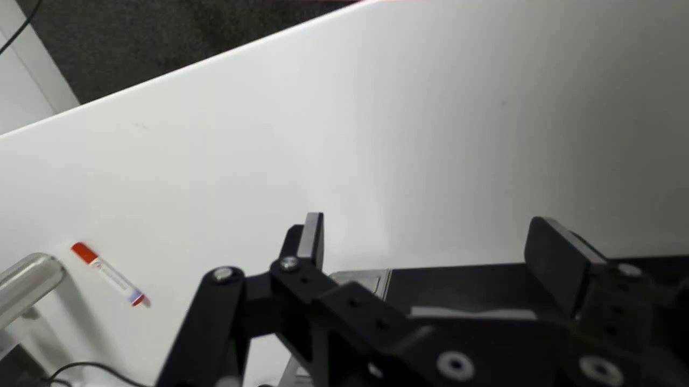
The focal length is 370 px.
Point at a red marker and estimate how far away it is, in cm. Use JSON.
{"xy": [110, 274], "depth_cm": 61.4}
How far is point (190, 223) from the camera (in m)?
0.50
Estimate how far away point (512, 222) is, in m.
0.37
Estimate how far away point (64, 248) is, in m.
0.62
